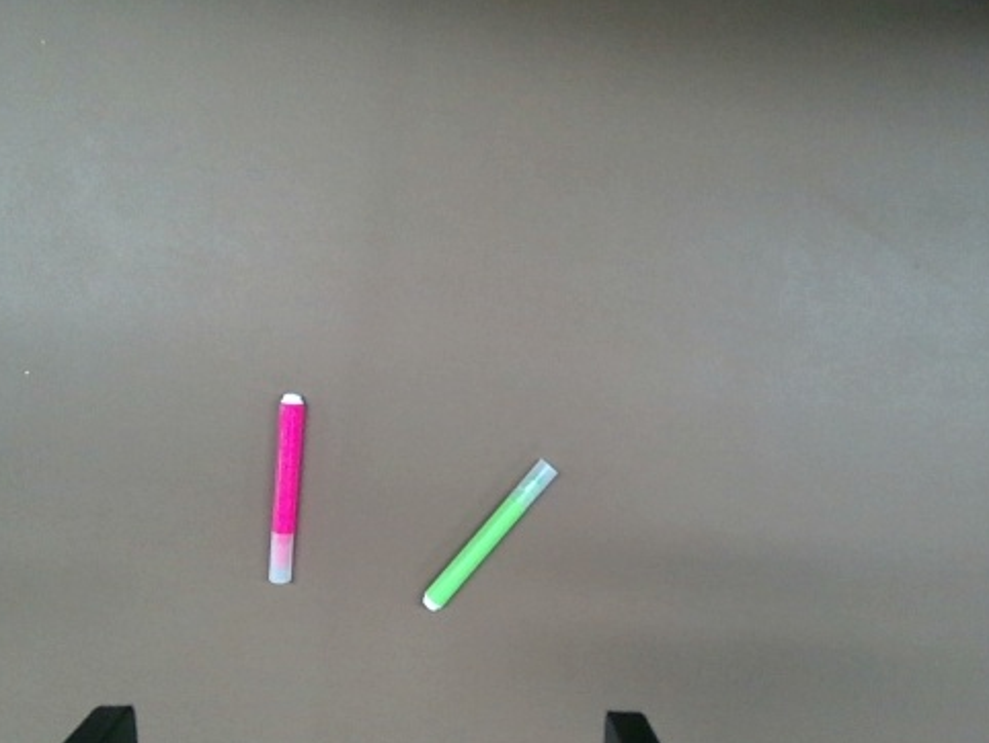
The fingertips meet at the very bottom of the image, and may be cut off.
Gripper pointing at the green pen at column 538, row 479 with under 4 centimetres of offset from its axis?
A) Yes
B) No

B) No

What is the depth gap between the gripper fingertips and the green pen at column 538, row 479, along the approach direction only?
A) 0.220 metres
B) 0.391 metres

B) 0.391 metres

